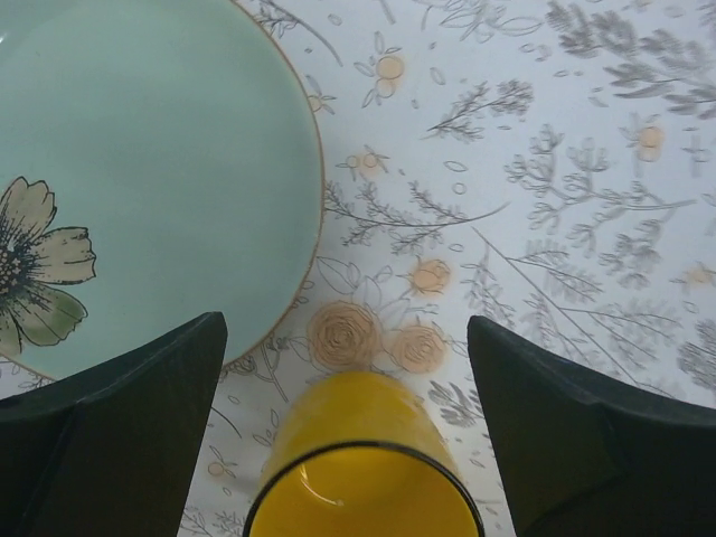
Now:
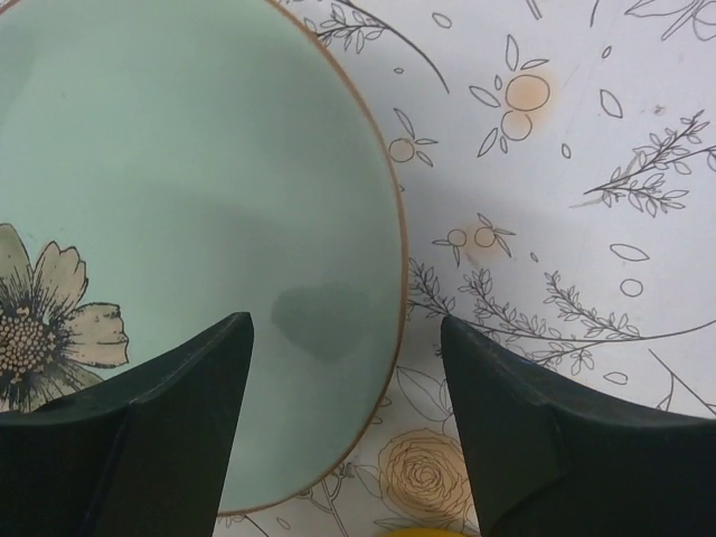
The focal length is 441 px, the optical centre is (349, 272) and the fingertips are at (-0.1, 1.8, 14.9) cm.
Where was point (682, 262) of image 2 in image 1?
[485, 171]
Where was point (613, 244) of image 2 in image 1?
[446, 161]
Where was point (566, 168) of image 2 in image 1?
[415, 115]
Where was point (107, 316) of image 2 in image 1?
[75, 238]
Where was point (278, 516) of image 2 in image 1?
[228, 394]
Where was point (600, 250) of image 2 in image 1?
[439, 165]
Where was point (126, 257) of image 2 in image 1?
[95, 187]
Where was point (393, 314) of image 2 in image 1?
[312, 217]
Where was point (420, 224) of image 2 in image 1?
[328, 154]
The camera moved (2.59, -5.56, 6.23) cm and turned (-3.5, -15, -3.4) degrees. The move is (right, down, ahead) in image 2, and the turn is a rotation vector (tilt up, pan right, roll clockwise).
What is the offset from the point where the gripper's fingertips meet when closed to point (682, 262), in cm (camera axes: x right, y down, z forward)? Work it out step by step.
Match in image 1: (485, 171)
Lens distortion: small
With the camera's turn undone = (485, 171) rotated by (3.5, 15, 3.4) degrees = (638, 140)
Parallax in y = 140 - 262 = -122 px
Pixels from centre = 140 - 272 = -132 px
Depth = (focal length * move down - pixels from centre * move ahead) / parallax = (441 * (-5.56) - (-132) * 6.23) / (-122) = (-2451.96 - (-822.36)) / (-122) = -1629.6 / (-122) = 13.4 cm
Right of the camera ≈ 10.3 cm
Down from the camera ≈ -0.3 cm
Offset = (right, down, depth) - fingertips = (10.3, -0.3, 13.4) - (-0.1, 1.8, 14.9) = (10.4, -2.1, -1.5) cm
Would closing now pinch that exact spot? no
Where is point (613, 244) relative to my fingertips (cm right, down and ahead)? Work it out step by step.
Match in image 1: (446, 161)
Lens distortion: small
With the camera's turn undone = (446, 161) rotated by (3.5, 15, 3.4) degrees = (589, 129)
Parallax in y = 129 - 244 = -115 px
Pixels from centre = 129 - 272 = -143 px
Depth = (focal length * move down - pixels from centre * move ahead) / parallax = (441 * (-5.56) - (-143) * 6.23) / (-115) = (-2451.96 - (-890.89)) / (-115) = -1561.07 / (-115) = 13.6 cm
Right of the camera ≈ 8.3 cm
Down from the camera ≈ -0.9 cm
Offset = (right, down, depth) - fingertips = (8.3, -0.9, 13.6) - (-0.1, 1.8, 14.9) = (8.4, -2.7, -1.3) cm
Would closing now pinch that exact spot? no
